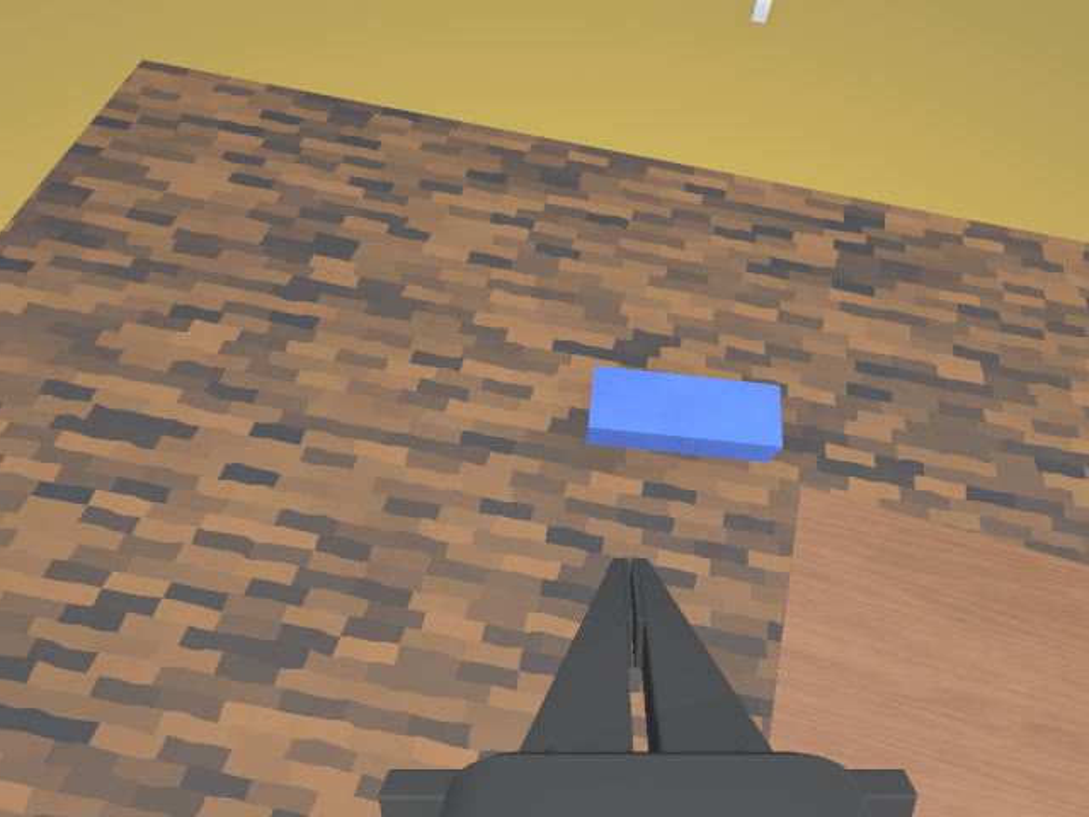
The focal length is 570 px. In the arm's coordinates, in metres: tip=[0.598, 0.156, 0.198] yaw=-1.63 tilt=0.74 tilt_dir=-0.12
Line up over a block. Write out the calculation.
Block: at (684, 414)
Going straight down, the gripper lands at: (607, 607)
Error right in the picture: about 0.038 m
Error up in the picture: about 0.093 m
Picture right, in the arm's axes = (cos(yaw), sin(yaw)) = (cos(-1.63), sin(-1.63)) = (-0.059, -0.998)
Picture up, in the arm's axes = (-sin(yaw), cos(yaw)) = (0.998, -0.059)
Move = error right * picture right + error up * picture up = 0.038 * (-0.059, -0.998) + 0.093 * (0.998, -0.059) = (0.091, -0.043) m
New position = tip + move = (0.598, 0.156) + (0.091, -0.043) = (0.689, 0.113) m
Distance to move = sqrt(0.091^2 + (-0.043)^2) = 0.101 m
Lined up before the move (within 0.02 m)? 0.101 >= 0.02, so no
